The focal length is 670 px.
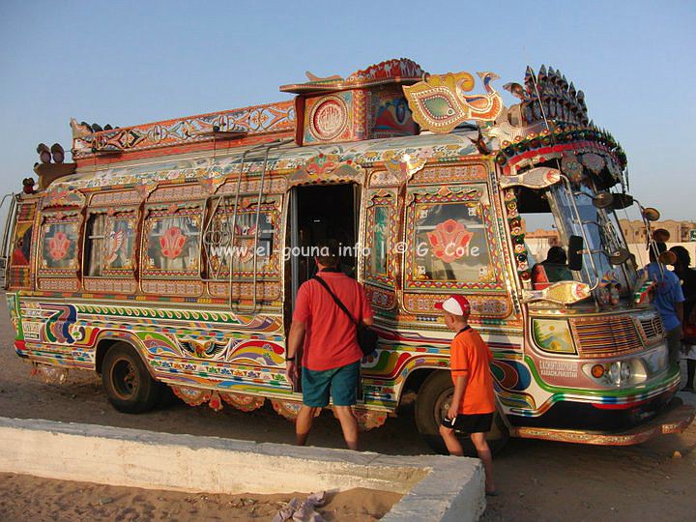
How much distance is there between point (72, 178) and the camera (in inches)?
344

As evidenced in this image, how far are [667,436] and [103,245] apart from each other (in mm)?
6534

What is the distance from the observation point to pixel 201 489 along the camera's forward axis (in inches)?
181

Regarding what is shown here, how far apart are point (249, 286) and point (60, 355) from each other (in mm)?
3236

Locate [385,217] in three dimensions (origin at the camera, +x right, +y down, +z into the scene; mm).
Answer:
(339, -392, 6137)

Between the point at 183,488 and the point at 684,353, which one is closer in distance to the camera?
the point at 183,488

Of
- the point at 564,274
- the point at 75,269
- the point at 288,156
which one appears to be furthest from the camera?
the point at 75,269

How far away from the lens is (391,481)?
4.12 m

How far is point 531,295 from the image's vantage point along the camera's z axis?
5.34 meters

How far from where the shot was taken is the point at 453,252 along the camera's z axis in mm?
5777

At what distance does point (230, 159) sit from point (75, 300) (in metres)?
2.76

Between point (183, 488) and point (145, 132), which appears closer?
point (183, 488)

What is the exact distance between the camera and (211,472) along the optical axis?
4.55m

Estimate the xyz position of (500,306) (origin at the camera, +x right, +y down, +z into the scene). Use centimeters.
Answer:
(125, 38, 552)

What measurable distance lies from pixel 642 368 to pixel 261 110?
4975 mm

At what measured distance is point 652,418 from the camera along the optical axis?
5531mm

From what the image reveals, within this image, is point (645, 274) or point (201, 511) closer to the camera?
point (201, 511)

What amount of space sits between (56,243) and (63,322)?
3.32ft

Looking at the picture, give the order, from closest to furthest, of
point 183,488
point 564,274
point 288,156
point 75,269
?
point 183,488 → point 564,274 → point 288,156 → point 75,269

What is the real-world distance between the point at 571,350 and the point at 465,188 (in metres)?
1.61

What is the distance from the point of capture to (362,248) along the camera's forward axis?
6164mm

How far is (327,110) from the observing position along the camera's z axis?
7215mm

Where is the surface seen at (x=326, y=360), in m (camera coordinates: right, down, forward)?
(-0.18, 0.80, 5.45)
